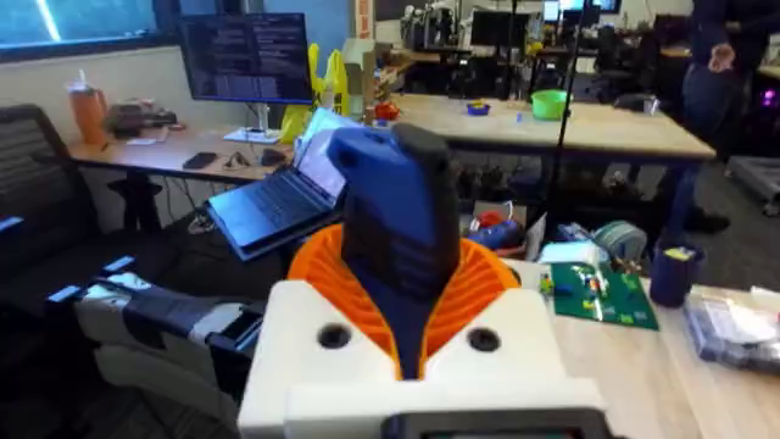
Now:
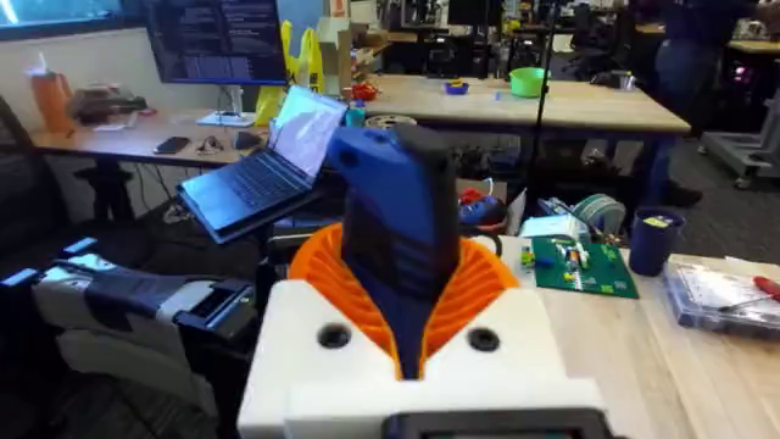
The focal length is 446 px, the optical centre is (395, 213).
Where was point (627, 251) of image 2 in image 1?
[647, 281]
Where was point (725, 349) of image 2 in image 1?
[749, 386]
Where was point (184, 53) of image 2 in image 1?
[215, 71]
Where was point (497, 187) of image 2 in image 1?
[517, 211]
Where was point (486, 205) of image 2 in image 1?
[506, 229]
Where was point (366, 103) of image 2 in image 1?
[387, 122]
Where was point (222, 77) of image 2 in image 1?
[250, 95]
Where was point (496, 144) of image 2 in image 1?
[517, 164]
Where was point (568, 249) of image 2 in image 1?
[588, 277]
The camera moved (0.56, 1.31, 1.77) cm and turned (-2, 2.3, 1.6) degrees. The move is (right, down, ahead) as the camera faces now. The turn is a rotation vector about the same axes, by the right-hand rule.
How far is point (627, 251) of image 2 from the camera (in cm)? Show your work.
Match in image 1: (647, 281)
Lens distortion: small
With the camera's turn undone = (647, 281) rotated by (2, -2.3, -1.6) degrees = (624, 257)
Shift in y = 257 - 251 = 6 px, too small to triangulate
Depth by eye ~ 85.0 cm
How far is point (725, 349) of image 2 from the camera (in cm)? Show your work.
Match in image 1: (749, 386)
Lens distortion: small
With the camera's turn undone = (749, 386) rotated by (2, -2.3, -1.6) degrees = (721, 354)
Shift in y = 354 - 349 = 5 px, too small to triangulate
Depth by eye ~ 62.8 cm
